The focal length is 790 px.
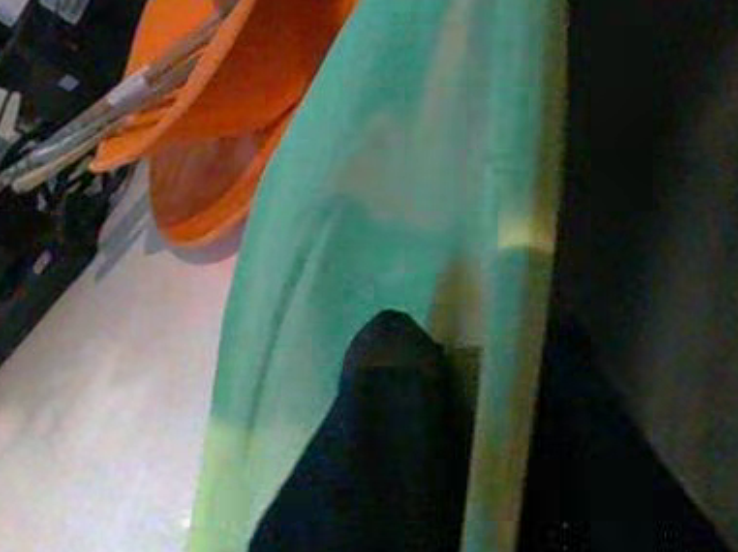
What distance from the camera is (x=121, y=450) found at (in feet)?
1.214

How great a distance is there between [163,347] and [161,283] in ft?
0.181

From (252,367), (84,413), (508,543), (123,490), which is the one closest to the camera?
(508,543)

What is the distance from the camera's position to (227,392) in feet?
0.783

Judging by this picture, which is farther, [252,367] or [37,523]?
[37,523]

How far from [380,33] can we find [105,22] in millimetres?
612

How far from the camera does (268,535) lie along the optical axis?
0.062 m

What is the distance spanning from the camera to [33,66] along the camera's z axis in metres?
0.669

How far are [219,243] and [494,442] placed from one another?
1.083ft

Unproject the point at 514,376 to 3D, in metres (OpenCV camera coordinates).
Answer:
(0.012, 0.008, 0.065)

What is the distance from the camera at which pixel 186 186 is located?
0.429m

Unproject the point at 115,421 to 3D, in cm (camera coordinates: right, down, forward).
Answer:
(-12.8, 7.3, 39.1)

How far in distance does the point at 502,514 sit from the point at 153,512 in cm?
28.3

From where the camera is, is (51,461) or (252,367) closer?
(252,367)

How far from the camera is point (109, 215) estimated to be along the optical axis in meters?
0.580

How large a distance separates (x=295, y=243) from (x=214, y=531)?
9.1 centimetres

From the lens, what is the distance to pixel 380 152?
0.155m

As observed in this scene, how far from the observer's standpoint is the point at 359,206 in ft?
0.537

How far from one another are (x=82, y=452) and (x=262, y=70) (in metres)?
0.229

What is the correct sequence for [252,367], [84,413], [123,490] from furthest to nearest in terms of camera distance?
[84,413] → [123,490] → [252,367]

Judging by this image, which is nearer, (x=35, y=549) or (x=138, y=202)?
(x=35, y=549)

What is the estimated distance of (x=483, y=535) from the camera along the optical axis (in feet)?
0.198

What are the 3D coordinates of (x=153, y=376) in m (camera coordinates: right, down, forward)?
(-0.105, 0.049, 0.377)
